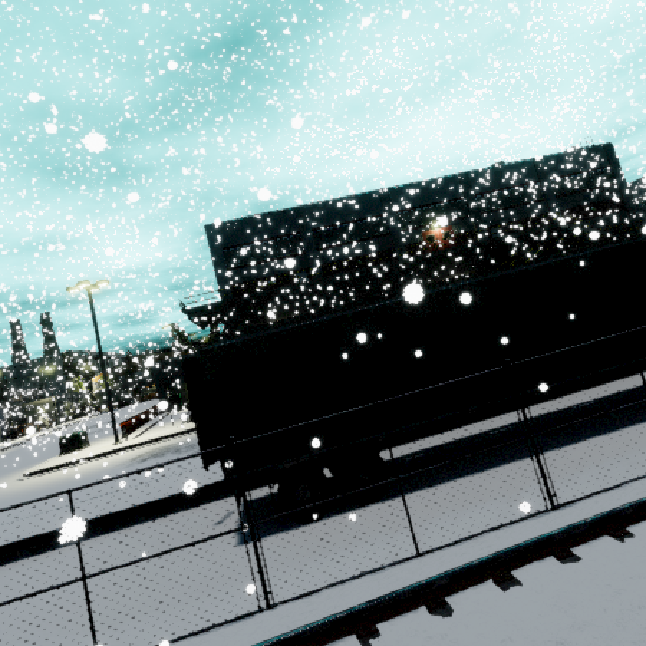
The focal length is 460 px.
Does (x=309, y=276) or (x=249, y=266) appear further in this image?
(x=249, y=266)

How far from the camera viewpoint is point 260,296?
35.7 metres

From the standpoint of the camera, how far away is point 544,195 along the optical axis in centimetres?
4429

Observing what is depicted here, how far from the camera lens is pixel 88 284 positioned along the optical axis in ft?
90.6

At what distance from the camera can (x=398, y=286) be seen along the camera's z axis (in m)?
41.1

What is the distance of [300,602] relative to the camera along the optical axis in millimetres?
6109

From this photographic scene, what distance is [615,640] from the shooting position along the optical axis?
422cm

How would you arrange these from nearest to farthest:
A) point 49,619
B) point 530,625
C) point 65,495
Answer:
point 530,625 → point 49,619 → point 65,495

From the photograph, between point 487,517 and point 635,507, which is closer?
point 635,507

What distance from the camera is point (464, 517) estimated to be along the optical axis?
295 inches

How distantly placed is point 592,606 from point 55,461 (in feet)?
95.9

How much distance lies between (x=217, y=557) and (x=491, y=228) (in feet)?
133

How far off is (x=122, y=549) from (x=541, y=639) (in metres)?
9.44

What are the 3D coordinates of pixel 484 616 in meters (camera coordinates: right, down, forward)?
(1.56, 2.82, 4.91)

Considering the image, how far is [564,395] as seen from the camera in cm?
1489

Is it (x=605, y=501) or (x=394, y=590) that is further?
(x=605, y=501)

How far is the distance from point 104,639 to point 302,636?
3.29 meters

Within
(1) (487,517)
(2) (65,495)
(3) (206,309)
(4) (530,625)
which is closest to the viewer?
(4) (530,625)

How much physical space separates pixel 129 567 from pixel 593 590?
8.42 metres

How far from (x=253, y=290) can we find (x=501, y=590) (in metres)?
35.1

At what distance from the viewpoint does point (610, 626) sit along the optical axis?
14.4ft

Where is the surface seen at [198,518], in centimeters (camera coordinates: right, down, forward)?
(-309, 471, 1167)

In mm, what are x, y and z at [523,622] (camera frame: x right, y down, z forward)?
(1844, 2742, 4698)
